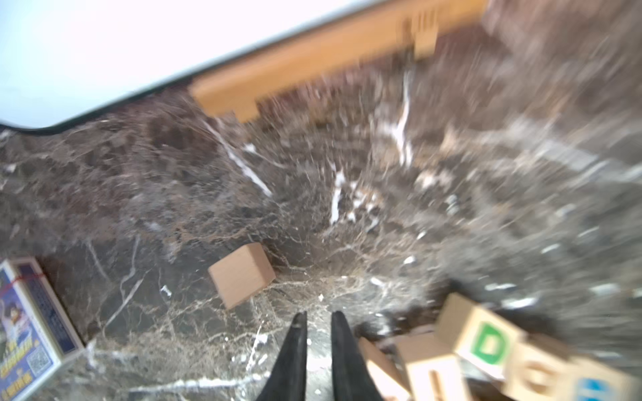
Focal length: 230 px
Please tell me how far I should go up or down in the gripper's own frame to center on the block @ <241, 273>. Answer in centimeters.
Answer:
2.2 cm down.
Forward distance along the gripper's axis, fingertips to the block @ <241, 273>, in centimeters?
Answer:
Approximately 4.8 cm.
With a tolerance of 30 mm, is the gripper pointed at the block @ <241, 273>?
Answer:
no
